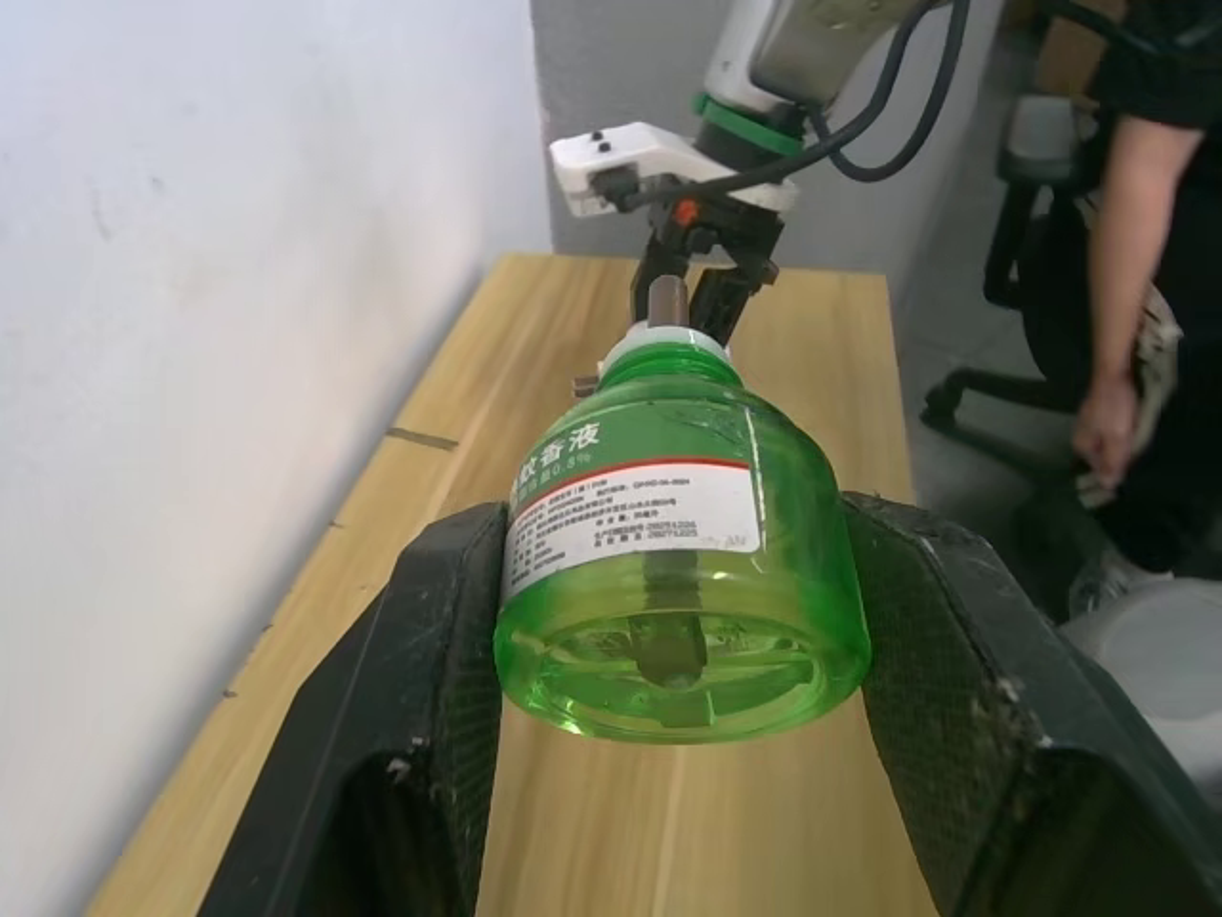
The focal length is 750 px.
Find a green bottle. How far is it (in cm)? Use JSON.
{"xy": [680, 583], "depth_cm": 6.9}
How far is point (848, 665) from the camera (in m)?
0.079
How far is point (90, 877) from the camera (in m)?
0.286
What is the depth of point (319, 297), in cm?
42.0
